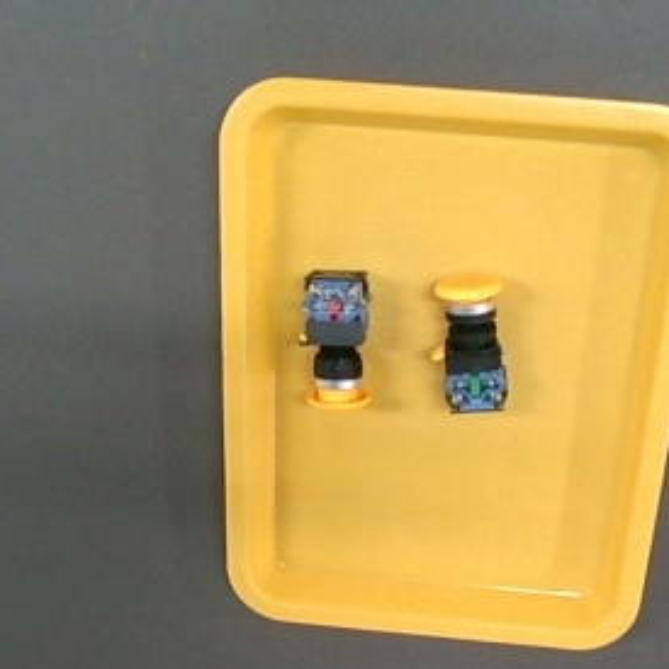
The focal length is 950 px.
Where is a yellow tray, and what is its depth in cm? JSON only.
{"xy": [405, 516], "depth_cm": 61.5}
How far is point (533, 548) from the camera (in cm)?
61.5
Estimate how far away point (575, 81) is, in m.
0.51
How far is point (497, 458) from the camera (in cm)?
59.3
